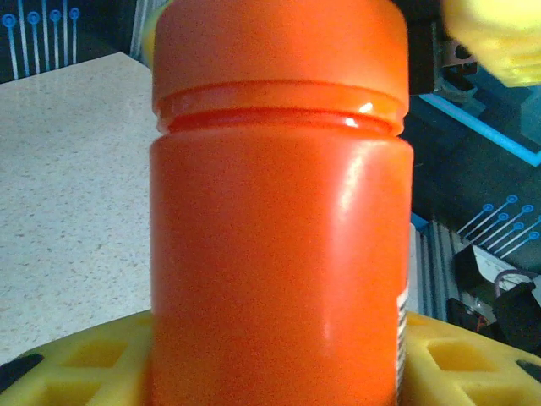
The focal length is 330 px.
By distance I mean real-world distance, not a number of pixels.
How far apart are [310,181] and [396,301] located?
26mm

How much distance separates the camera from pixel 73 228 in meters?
0.36

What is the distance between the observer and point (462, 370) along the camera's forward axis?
61 mm

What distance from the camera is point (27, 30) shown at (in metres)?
0.47

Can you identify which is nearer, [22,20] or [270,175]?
[270,175]

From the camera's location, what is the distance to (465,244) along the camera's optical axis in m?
0.70

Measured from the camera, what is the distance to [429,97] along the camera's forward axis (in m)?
0.59

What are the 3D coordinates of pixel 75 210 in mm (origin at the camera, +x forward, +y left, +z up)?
(382, 228, -9)

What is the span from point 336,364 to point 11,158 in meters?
0.48

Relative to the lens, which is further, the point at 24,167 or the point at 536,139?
the point at 536,139

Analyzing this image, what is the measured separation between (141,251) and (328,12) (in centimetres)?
37.9

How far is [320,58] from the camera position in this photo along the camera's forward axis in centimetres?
4.6

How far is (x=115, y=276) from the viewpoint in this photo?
13.69 inches

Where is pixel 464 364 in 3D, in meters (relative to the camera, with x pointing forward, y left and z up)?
(0.061, -0.036, -0.031)

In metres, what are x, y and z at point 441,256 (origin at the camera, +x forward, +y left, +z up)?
(0.628, -0.329, -0.104)

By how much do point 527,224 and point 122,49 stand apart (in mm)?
896

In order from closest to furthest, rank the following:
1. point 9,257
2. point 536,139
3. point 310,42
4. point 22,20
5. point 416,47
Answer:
point 310,42
point 416,47
point 9,257
point 22,20
point 536,139

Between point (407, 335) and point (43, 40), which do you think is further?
point (43, 40)

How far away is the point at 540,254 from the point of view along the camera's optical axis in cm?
67.4

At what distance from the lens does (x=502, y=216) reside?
658 millimetres

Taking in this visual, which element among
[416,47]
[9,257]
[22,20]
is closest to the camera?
[416,47]

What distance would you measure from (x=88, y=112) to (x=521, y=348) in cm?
66.2

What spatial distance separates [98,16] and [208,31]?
26.36 inches
